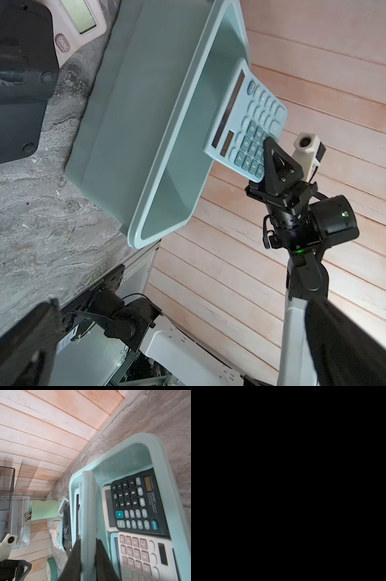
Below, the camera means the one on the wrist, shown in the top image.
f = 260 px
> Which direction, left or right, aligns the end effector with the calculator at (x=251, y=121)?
right
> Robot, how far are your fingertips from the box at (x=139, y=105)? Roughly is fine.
23 centimeters
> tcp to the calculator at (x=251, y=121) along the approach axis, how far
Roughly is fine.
24 centimeters
